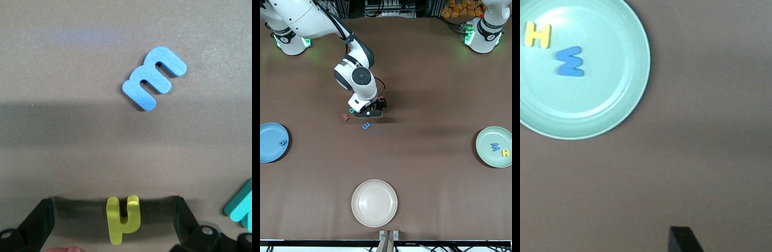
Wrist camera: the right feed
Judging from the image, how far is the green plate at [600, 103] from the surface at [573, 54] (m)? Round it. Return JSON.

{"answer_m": 0.07}

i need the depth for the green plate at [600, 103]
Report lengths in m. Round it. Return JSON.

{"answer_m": 0.55}

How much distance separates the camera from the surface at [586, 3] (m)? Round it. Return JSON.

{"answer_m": 0.52}

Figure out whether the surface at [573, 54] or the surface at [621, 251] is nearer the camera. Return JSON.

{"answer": "surface at [573, 54]"}

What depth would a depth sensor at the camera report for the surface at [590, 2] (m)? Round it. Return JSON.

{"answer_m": 0.51}

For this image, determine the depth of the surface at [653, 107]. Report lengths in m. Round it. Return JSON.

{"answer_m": 0.57}

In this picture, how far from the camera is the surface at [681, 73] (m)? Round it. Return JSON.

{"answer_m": 0.56}

